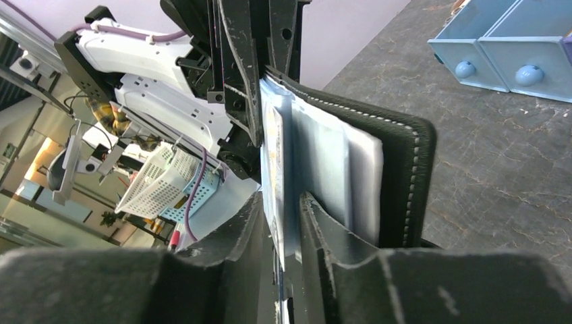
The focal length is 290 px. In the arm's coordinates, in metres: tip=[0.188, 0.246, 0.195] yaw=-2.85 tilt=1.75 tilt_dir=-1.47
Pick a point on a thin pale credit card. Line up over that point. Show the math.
Thin pale credit card: pixel (273, 142)
Spot straight below the gripper: (283, 196)
Offset right in the picture ~ 0.012 m (as if seen from straight overhead; perspective puts the point's pixel left of the landing spot)
Offset up in the picture ~ 0.017 m
Picture right, in the arm's axes = (cos(yaw), sin(yaw)) = (cos(-2.85), sin(-2.85)) = (-0.958, -0.287)
Picture up, in the arm's axes = (-sin(yaw), cos(yaw)) = (0.287, -0.958)
Move = offset right * picture right + offset up * picture up = 0.012 * (-0.958, -0.287) + 0.017 * (0.287, -0.958) = (-0.007, -0.020) m
Goal = tip + move = (0.188, 0.246) + (-0.007, -0.020) = (0.181, 0.226) m
Length of the move = sqrt((-0.007)**2 + (-0.020)**2) = 0.021 m
Lined up already (within 0.02 m)? 0.021 >= 0.02, so no
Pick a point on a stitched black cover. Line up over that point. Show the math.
Stitched black cover: pixel (405, 169)
Spot straight below the gripper: (283, 196)
Offset right in the picture ~ 0.061 m
Offset up in the picture ~ -0.039 m (as if seen from straight overhead; perspective puts the point's pixel above the landing spot)
Picture right, in the arm's axes = (cos(yaw), sin(yaw)) = (cos(-2.85), sin(-2.85)) = (-0.958, -0.287)
Picture up, in the arm's axes = (-sin(yaw), cos(yaw)) = (0.287, -0.958)
Move = offset right * picture right + offset up * picture up = 0.061 * (-0.958, -0.287) + (-0.039) * (0.287, -0.958) = (-0.070, 0.020) m
Goal = tip + move = (0.188, 0.246) + (-0.070, 0.020) = (0.118, 0.266) m
Length of the move = sqrt((-0.070)**2 + 0.020**2) = 0.073 m
Lined up already (within 0.02 m)? 0.073 >= 0.02, so no
